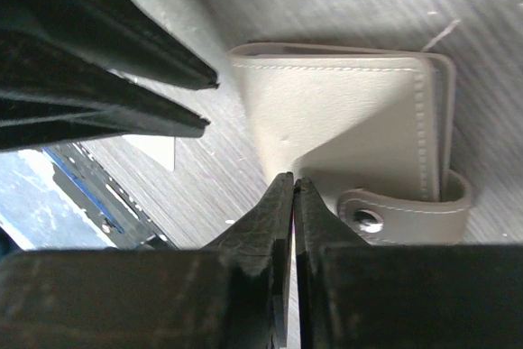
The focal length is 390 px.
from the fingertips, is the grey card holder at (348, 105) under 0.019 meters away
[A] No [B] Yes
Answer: [A]
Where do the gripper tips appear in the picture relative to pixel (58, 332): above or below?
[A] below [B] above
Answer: [B]
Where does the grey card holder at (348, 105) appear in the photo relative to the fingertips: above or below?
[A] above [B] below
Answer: [A]
